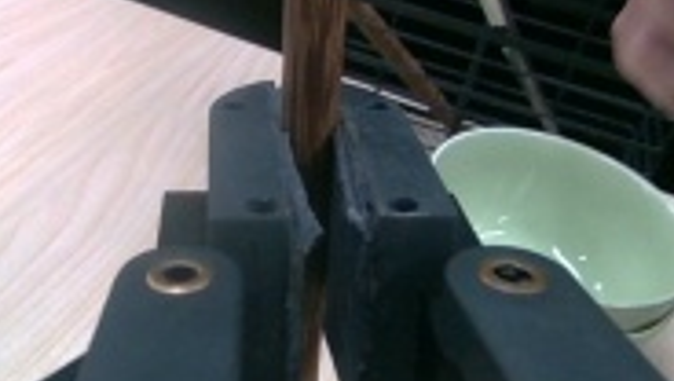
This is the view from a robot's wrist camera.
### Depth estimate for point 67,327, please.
35.9 cm.

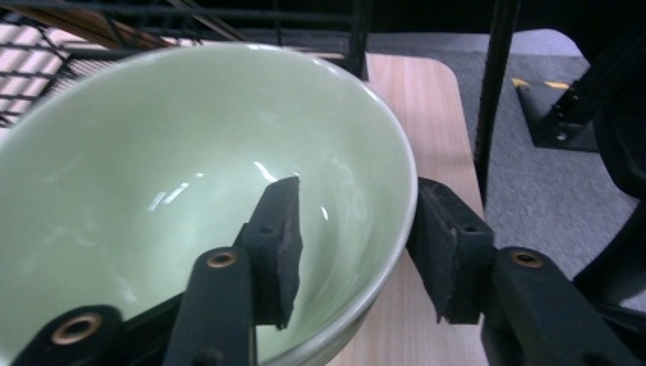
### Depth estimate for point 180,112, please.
16.2 cm.

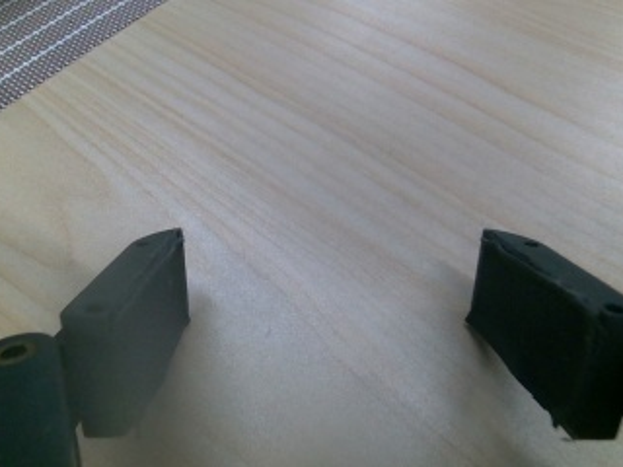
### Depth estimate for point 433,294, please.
10.9 cm.

